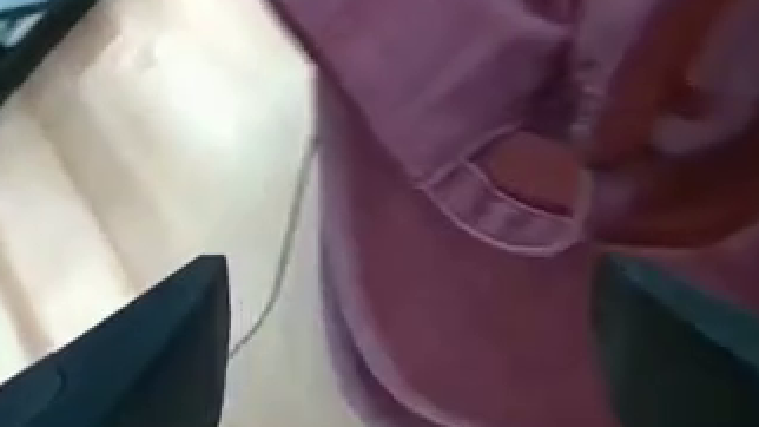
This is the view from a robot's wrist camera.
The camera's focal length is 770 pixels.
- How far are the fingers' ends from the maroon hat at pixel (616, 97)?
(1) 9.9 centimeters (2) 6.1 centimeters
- 1
